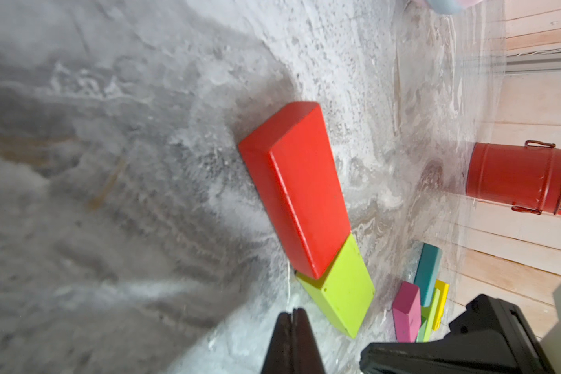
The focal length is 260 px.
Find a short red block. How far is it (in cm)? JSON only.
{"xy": [287, 153], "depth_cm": 8.1}
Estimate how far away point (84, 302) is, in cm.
6.0
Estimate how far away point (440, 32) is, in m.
0.22
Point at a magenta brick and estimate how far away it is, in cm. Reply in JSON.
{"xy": [407, 312], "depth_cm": 22.7}
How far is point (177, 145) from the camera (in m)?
0.07
